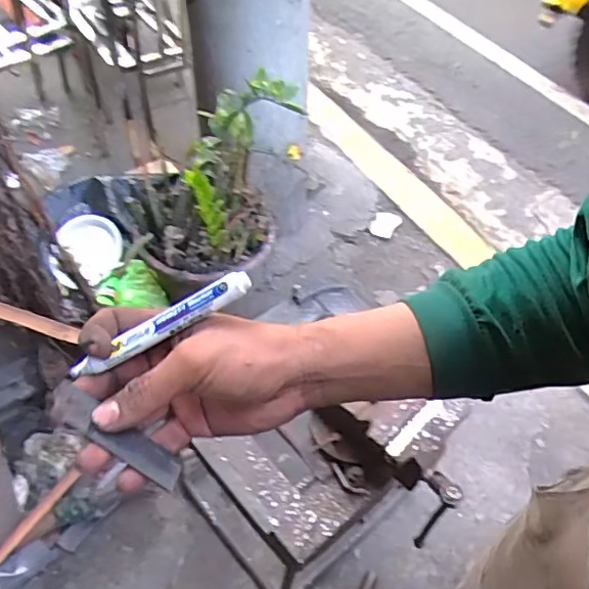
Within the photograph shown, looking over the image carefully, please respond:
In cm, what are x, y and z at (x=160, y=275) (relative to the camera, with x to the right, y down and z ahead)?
(-35.3, -5.0, 153.7)

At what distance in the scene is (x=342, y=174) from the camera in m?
2.184

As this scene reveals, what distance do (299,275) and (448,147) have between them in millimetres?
965

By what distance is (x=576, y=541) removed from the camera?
0.507 meters

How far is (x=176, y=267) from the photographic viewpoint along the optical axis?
1.469m

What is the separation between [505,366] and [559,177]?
83.30 inches

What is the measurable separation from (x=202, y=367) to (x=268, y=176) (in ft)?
4.534

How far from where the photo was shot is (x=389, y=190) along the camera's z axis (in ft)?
7.176

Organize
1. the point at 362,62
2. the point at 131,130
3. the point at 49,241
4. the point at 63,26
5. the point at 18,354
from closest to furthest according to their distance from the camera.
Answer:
the point at 49,241 → the point at 18,354 → the point at 63,26 → the point at 131,130 → the point at 362,62

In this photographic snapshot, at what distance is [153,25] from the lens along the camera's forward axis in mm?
1990

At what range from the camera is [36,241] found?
1.259 m

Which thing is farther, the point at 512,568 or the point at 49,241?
the point at 49,241

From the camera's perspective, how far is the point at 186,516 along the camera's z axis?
4.494ft

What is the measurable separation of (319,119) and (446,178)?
564 mm

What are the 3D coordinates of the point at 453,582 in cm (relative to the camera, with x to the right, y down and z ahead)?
(36.6, 66.3, 134.8)

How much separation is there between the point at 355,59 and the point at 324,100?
0.427 m

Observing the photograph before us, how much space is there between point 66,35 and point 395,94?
1387mm

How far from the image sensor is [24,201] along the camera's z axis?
3.855 ft

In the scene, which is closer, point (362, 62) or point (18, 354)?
point (18, 354)

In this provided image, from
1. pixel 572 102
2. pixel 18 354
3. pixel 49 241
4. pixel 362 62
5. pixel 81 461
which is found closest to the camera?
pixel 81 461

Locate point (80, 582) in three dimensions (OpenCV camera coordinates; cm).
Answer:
(-47.0, 63.1, 128.3)

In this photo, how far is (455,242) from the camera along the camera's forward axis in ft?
6.799

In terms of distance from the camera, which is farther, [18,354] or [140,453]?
[18,354]
